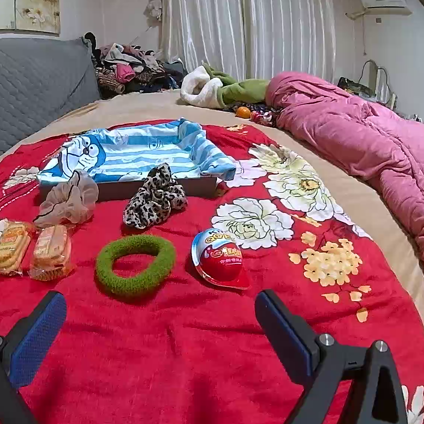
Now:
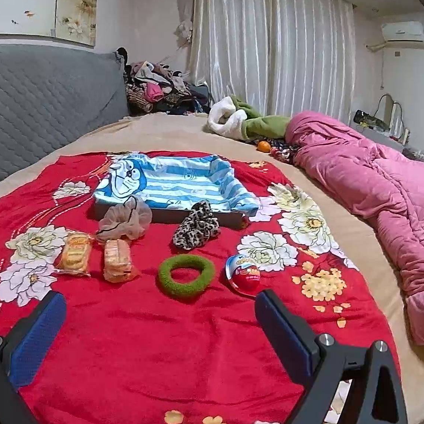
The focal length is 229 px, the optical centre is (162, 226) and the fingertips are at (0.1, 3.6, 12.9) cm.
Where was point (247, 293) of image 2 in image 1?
[224, 283]
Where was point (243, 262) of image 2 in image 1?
[215, 239]
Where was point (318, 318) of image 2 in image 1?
[329, 312]
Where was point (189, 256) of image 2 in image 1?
[140, 237]
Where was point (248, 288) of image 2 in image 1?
[225, 276]
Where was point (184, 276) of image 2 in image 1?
[132, 266]
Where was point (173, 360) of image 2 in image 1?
[109, 391]
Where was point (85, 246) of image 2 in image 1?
[17, 237]
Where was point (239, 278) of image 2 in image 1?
[210, 263]
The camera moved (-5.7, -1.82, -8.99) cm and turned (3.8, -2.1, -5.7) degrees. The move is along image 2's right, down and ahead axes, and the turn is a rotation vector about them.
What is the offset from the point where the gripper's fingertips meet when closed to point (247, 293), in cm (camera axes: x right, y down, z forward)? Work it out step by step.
Match in image 1: (224, 283)
Lens distortion: too large to triangulate
Depth ~ 28.5 cm
Right of the camera ~ 11.6 cm
Down from the camera ~ 9.1 cm
Offset = (right, down, depth) - fingertips = (11.6, 9.1, 28.5) - (0.1, 3.6, 12.9) = (11.5, 5.5, 15.6) cm
Would closing now pinch that exact spot? no
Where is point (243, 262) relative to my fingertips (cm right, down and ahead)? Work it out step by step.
Match in image 1: (215, 239)
Lens distortion: too large to triangulate
Depth ~ 29.9 cm
Right of the camera ~ 11.3 cm
Down from the camera ~ 5.0 cm
Offset = (right, down, depth) - fingertips = (11.3, 5.0, 29.9) - (0.1, 3.6, 12.9) = (11.2, 1.4, 17.0) cm
Would closing now pinch that exact spot? no
